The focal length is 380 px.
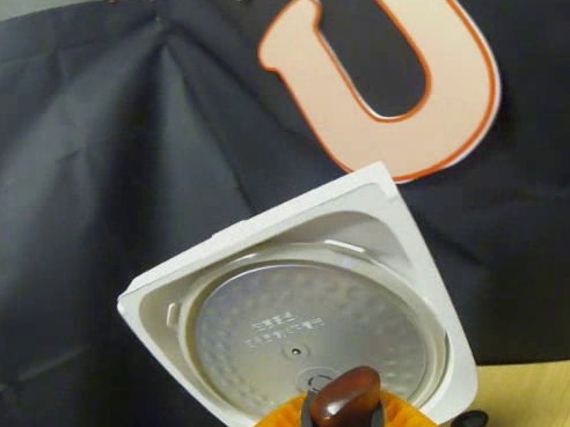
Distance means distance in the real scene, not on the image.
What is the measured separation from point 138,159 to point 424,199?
24.33 inches

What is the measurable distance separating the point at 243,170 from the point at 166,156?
0.20 m

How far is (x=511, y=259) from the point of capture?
34.0cm

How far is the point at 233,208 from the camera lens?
2.529 feet

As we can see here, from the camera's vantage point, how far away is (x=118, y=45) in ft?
2.59

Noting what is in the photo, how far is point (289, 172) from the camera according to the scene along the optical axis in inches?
23.11

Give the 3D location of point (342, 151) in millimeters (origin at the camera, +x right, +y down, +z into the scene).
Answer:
(70, -88, 447)

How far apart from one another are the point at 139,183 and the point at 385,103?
57.2 centimetres

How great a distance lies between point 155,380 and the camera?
2.256 ft

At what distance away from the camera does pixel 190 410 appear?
0.67 meters

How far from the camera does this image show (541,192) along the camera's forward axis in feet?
0.93

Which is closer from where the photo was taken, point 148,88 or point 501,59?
point 501,59

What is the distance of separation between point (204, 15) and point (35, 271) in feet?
2.20

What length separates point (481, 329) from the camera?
0.42 metres

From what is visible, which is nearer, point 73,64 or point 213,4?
point 213,4

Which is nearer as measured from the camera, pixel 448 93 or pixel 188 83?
pixel 448 93

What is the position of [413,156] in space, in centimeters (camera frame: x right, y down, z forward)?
(13.4, -6.9, 37.0)

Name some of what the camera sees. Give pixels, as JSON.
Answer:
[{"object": "open lid", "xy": [308, 325]}]
